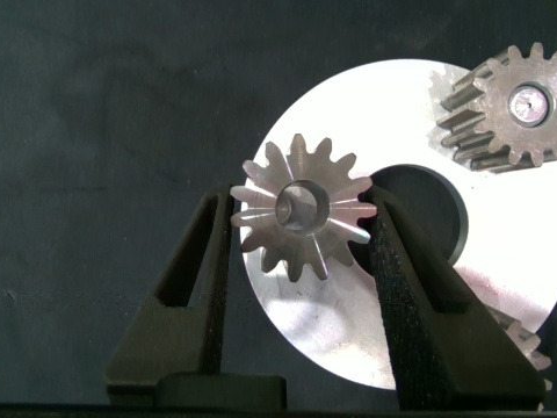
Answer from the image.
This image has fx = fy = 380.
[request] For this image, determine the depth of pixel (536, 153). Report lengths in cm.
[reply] 12.9 cm or so.
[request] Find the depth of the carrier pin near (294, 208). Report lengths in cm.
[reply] 11.2 cm or so.
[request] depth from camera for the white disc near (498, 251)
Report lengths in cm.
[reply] Close to 15.8 cm.
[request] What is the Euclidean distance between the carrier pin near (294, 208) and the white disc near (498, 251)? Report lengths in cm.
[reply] That's roughly 10.0 cm.
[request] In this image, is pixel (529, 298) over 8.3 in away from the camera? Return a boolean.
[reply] False
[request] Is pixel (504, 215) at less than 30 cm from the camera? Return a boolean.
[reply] True
